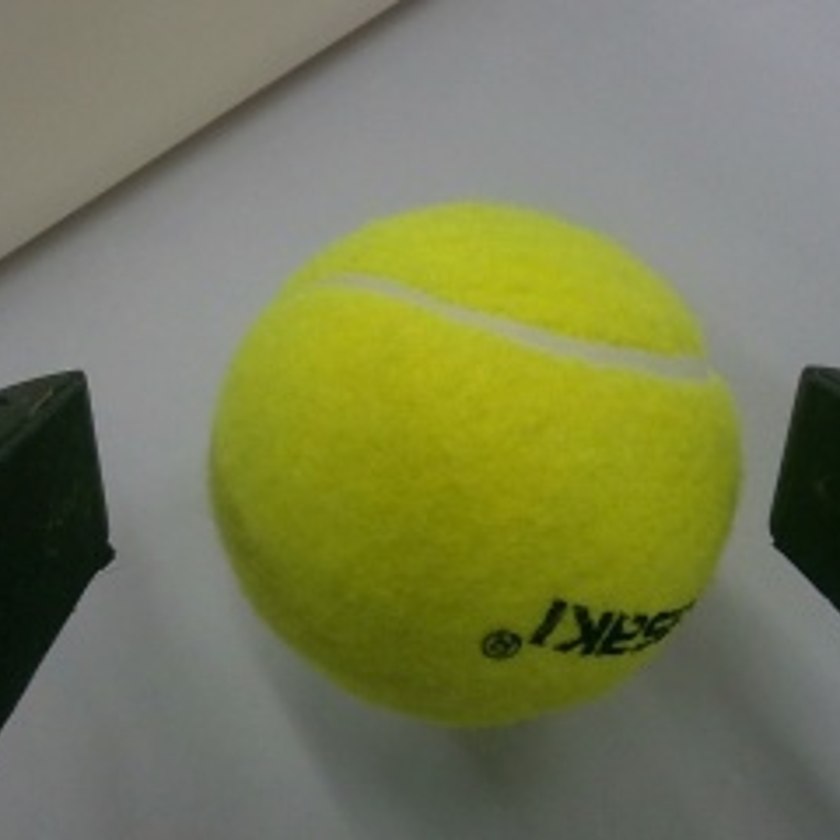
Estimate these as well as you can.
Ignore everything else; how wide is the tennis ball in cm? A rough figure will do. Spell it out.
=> Six centimetres
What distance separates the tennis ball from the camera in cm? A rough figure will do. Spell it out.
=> Seven centimetres
